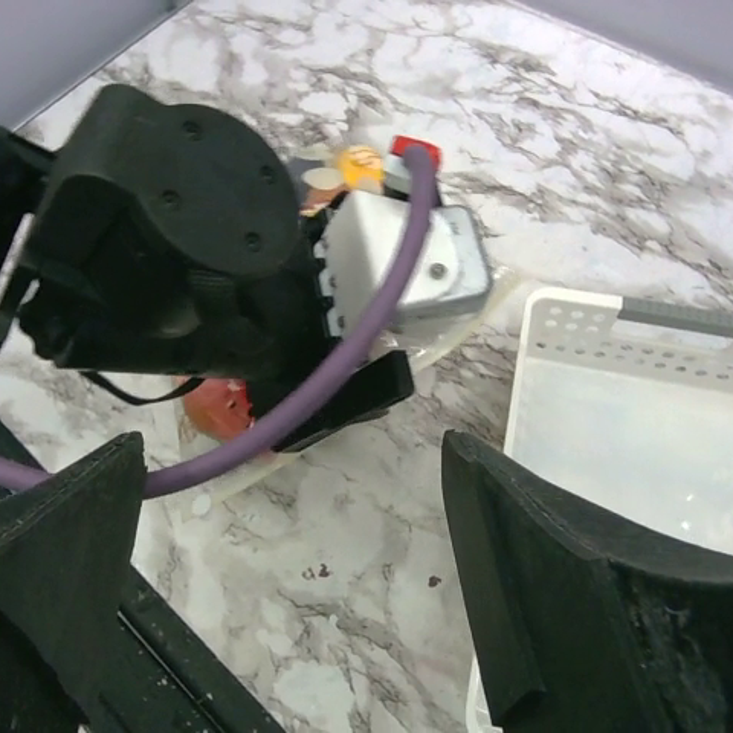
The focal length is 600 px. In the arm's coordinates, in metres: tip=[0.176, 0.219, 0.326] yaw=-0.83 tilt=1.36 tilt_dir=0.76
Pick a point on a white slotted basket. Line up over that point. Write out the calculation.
White slotted basket: pixel (660, 411)
Going straight down, the gripper lands at: (360, 605)
Gap right in the picture ≈ 0.238 m
Gap up in the picture ≈ 0.134 m
Picture right, in the arm's axes = (cos(yaw), sin(yaw)) = (cos(-0.83), sin(-0.83)) = (0.675, -0.738)
Picture up, in the arm's axes = (-sin(yaw), cos(yaw)) = (0.738, 0.675)
Move = gap right × picture right + gap up × picture up = 0.238 × (0.675, -0.738) + 0.134 × (0.738, 0.675) = (0.260, -0.085) m
New position = tip + move = (0.176, 0.219) + (0.260, -0.085) = (0.436, 0.134) m
Distance to move = √(0.260² + (-0.085)²) = 0.274 m
Lined up before the move (within 0.02 m)? 0.274 ≥ 0.02, so no
